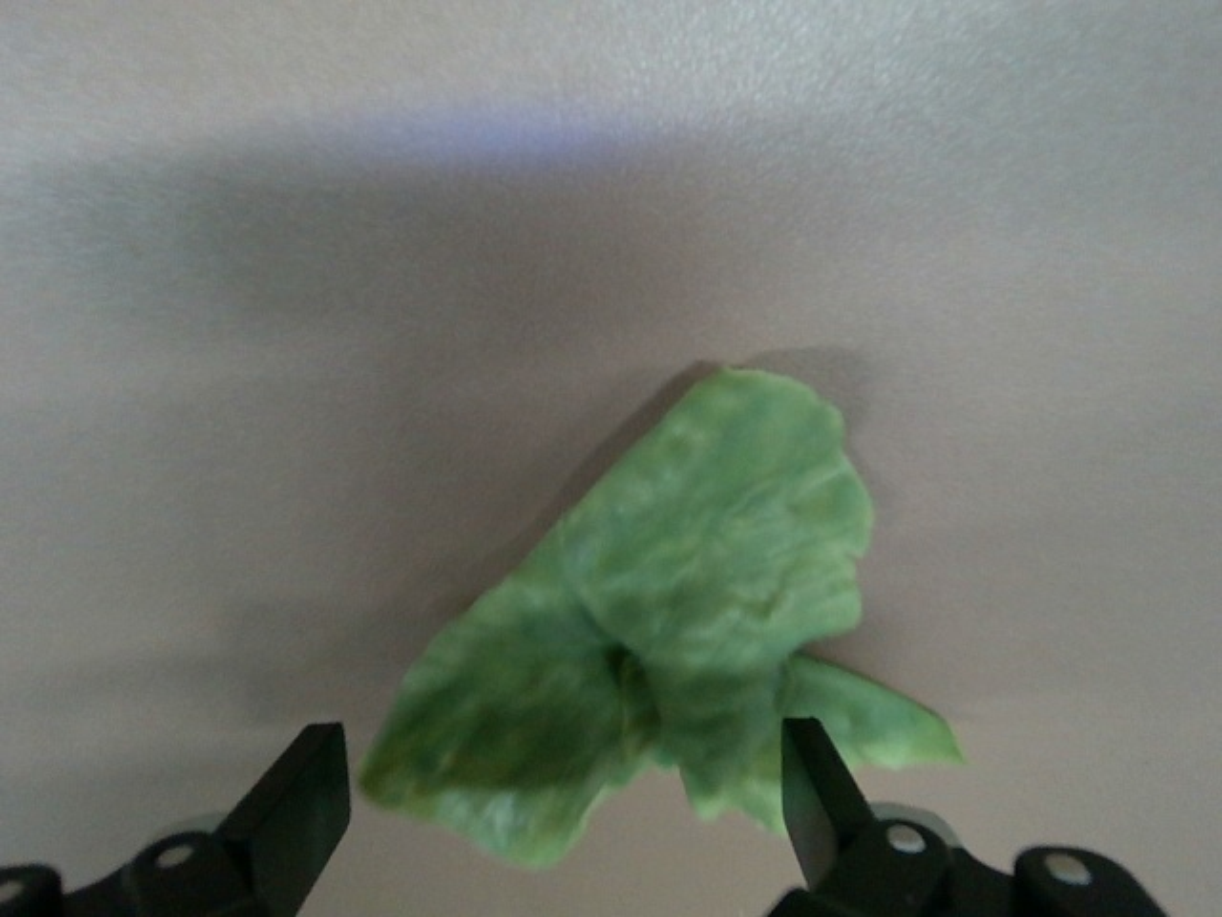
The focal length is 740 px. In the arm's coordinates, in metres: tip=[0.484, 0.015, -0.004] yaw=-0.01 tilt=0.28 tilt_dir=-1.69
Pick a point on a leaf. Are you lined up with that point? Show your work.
Leaf: pixel (667, 593)
Spot straight below the gripper: (566, 730)
Gap right in the image ≈ 0.022 m
Gap up in the image ≈ 0.039 m
Image right, in the arm's axes = (cos(yaw), sin(yaw)) = (cos(-0.01), sin(-0.01)) = (1.000, -0.010)
Image up, in the arm's axes = (-sin(yaw), cos(yaw)) = (0.010, 1.000)
Move = gap right × image right + gap up × image up = 0.022 × (1.000, -0.010) + 0.039 × (0.010, 1.000) = (0.022, 0.039) m
Goal = tip + move = (0.484, 0.015) + (0.022, 0.039) = (0.506, 0.054) m
Length of the move = √(0.022² + 0.039²) = 0.045 m
Lined up (within 0.02 m)? 0.045 ≥ 0.02, so no
